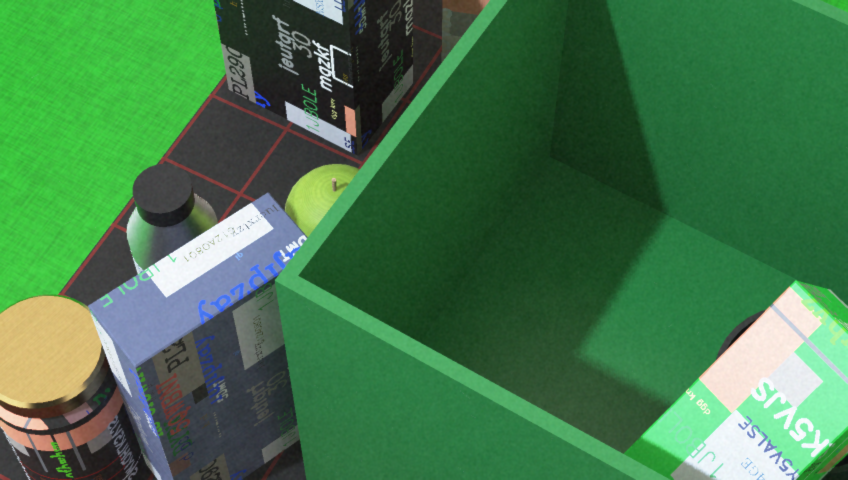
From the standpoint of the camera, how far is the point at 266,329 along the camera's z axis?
29.66 inches

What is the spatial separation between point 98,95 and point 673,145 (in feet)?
3.851

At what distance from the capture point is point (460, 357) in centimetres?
89.6

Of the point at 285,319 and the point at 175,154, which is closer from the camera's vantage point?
the point at 285,319

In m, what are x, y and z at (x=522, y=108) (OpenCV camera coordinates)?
(0.053, -0.071, 0.862)

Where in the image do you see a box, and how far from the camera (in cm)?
[207, 349], 72.9 cm

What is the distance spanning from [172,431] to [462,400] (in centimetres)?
17.5

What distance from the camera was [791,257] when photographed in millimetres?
908

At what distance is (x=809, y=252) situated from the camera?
2.937 feet

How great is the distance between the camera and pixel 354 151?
0.968 metres

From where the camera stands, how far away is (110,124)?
190.6 centimetres

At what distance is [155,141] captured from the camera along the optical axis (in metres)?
1.893

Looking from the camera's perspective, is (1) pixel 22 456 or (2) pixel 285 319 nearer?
(2) pixel 285 319

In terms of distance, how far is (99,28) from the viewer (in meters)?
1.982

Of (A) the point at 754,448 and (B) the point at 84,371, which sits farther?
(B) the point at 84,371

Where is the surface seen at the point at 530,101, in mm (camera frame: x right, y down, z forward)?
(58, -75, 870)

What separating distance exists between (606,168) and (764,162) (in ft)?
0.376

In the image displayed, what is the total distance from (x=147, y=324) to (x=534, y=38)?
254 millimetres
